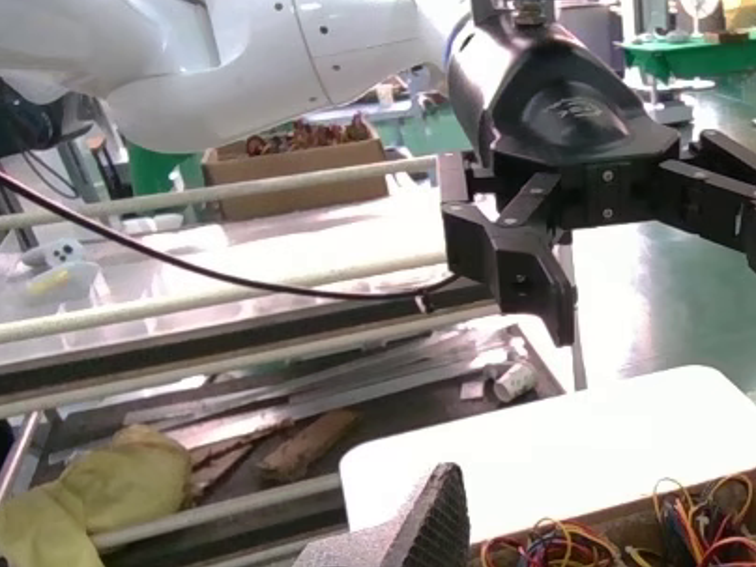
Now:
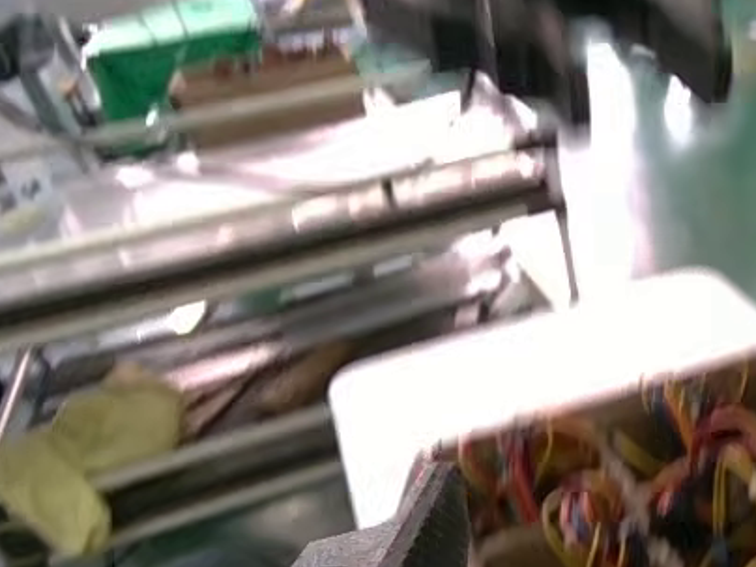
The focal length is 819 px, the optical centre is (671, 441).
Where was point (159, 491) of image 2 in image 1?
[159, 551]
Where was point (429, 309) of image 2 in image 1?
[435, 381]
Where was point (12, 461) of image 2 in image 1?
[15, 514]
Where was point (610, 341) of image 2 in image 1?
[616, 430]
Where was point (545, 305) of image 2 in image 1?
[551, 385]
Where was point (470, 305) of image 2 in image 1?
[476, 380]
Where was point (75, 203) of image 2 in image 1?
[105, 269]
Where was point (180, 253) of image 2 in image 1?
[204, 325]
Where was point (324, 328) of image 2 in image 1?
[331, 396]
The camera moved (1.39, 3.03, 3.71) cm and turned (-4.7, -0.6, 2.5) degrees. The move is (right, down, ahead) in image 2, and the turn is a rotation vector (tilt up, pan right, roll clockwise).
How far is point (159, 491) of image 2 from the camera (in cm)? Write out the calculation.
Match in image 1: (159, 551)
Lens distortion: small
Corrected for the turn = (159, 551) rotated by (4.7, 0.6, -2.5) degrees = (179, 504)
Disparity in x = 179 - 159 = 20 px
Pixels from centre = 179 - 671 = -492 px
Depth = (focal length * move right - pixels from centre * move ahead) / disparity = (819 * 1.39 - (-492) * 3.71) / 20 = (1138.41 - (-1825.32)) / 20 = 2963.73 / 20 = 148.2 cm
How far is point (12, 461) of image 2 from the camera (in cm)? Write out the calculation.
Match in image 1: (15, 514)
Lens distortion: too large to triangulate
Depth ≈ 134.1 cm
